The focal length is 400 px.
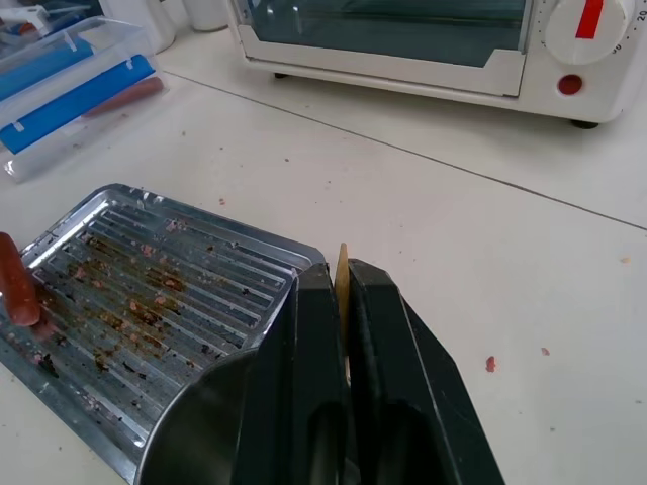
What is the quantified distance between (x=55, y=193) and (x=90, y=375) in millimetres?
225

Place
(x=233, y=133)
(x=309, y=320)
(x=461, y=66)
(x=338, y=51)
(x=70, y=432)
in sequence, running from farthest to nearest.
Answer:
(x=233, y=133) > (x=338, y=51) > (x=461, y=66) > (x=70, y=432) > (x=309, y=320)

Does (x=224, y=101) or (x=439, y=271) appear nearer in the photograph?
(x=439, y=271)

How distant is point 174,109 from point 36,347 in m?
0.293

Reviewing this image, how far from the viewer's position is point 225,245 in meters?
0.265

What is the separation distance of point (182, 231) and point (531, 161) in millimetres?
245

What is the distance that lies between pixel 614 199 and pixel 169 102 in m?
0.432

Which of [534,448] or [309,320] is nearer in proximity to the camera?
[309,320]

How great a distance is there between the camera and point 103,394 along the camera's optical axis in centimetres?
20.7

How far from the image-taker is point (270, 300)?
22.9 cm

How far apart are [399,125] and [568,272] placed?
0.571ft

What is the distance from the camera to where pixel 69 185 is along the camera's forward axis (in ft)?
1.225

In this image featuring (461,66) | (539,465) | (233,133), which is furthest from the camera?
(233,133)

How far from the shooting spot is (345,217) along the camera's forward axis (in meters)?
0.268

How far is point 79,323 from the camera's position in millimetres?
244

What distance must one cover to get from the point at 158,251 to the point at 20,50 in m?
0.375

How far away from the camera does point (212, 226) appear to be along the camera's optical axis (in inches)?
11.01

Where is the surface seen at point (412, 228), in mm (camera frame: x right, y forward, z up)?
(59, 249, 7)

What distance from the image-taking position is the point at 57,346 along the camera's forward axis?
0.770 feet

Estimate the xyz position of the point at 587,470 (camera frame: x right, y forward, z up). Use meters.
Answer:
(0.101, 0.148, -0.086)

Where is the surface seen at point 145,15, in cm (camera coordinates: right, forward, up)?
(-22.0, 50.5, 28.7)

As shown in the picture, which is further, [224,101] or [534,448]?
[224,101]

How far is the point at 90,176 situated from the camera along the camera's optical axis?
1.245 ft
